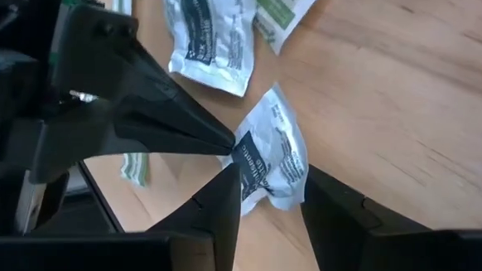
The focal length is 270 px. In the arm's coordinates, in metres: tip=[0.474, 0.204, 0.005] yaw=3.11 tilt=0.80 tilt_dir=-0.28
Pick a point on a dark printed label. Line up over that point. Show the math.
Dark printed label: at (250, 162)
Going straight down, the gripper lands at: (276, 170)
Gap right in the image ≈ -0.016 m
Gap up in the image ≈ 0.000 m
Image right, in the arm's axes = (cos(yaw), sin(yaw)) = (cos(3.11), sin(3.11)) = (-1.000, 0.032)
Image up, in the arm's axes = (-sin(yaw), cos(yaw)) = (-0.032, -1.000)
Move = gap right × image right + gap up × image up = -0.016 × (-1.000, 0.032) + 0.000 × (-0.032, -1.000) = (0.016, -0.001) m
New position = tip + move = (0.474, 0.204) + (0.016, -0.001) = (0.490, 0.203) m
Distance to move = √(0.016² + (-0.001)²) = 0.016 m
Lined up before moving (within 0.02 m)? 0.016 < 0.02, so yes
